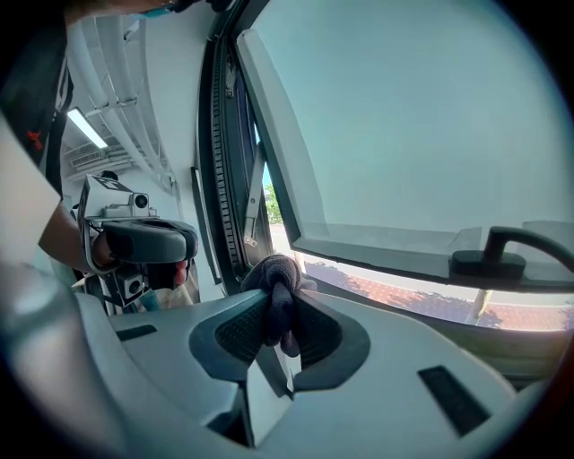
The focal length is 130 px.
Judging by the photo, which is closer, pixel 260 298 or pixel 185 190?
pixel 260 298

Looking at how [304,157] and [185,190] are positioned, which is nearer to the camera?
[304,157]

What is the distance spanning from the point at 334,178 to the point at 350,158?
0.168 ft

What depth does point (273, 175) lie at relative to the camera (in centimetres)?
32.5

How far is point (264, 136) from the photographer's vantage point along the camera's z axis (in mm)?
297

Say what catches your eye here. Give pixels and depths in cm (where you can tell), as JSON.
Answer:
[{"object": "black handle", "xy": [489, 258]}, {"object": "dark grey-blue cloth", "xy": [274, 271], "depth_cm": 9.8}]

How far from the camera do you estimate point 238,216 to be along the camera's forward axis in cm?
28.8

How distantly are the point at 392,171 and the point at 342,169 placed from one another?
89 mm

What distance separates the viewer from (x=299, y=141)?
27.7 cm

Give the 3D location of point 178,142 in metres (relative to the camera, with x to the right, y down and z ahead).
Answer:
(-1.116, -0.856, 1.038)

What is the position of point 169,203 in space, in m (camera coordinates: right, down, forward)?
(-2.997, -0.571, 2.826)

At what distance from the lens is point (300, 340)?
86 millimetres

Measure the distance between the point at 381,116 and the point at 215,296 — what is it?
6.748 feet

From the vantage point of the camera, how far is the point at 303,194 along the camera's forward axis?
32.7 cm

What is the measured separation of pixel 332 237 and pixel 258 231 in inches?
7.22

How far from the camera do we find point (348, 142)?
20.3cm

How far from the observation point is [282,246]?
39.1cm
